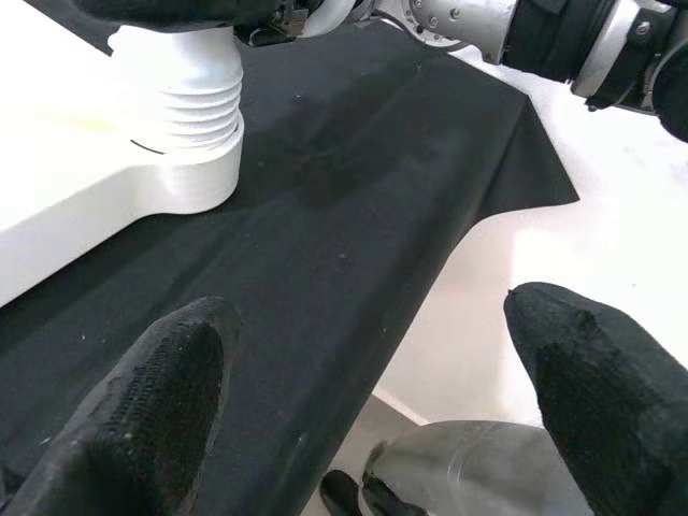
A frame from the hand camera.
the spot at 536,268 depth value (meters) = 0.518
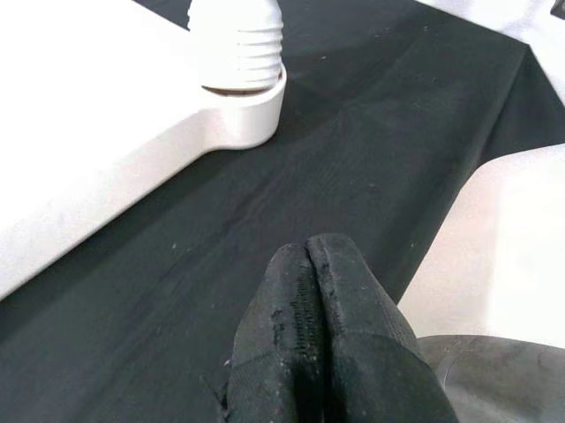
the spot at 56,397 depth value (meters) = 0.191
